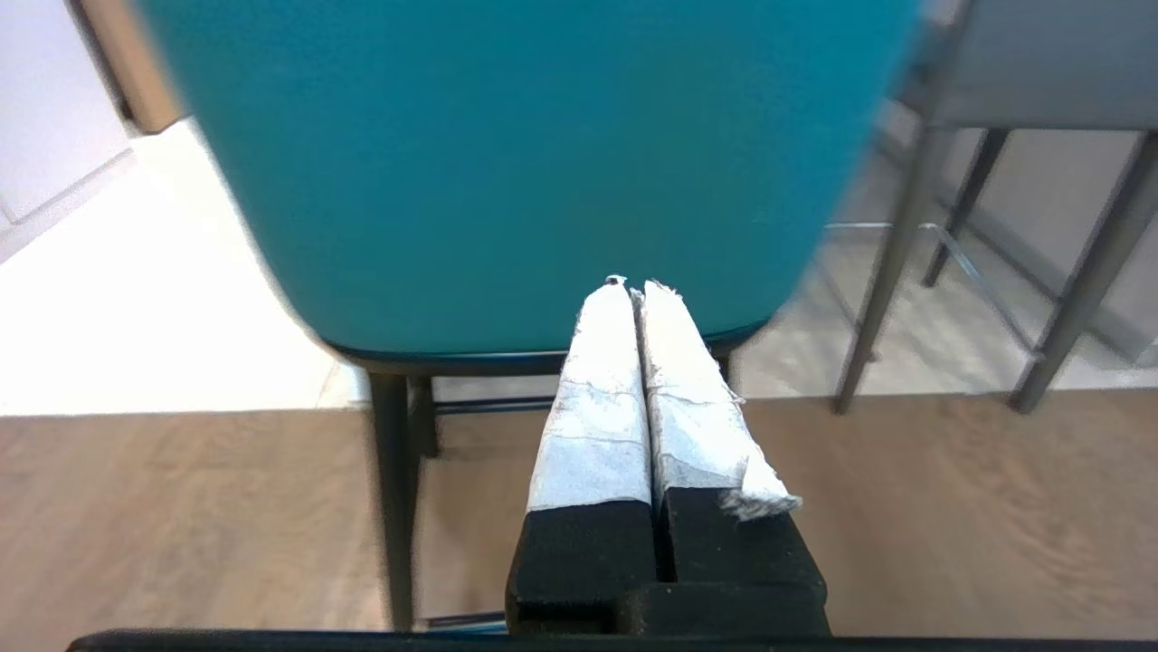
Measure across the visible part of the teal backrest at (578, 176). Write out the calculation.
Real size ≈ 33.2 cm
Edges: (225, 176), (849, 176)
Size in pixels = 849 - 225 = 624 px
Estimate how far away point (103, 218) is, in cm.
168.8
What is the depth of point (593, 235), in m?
0.319
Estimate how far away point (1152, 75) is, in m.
0.753
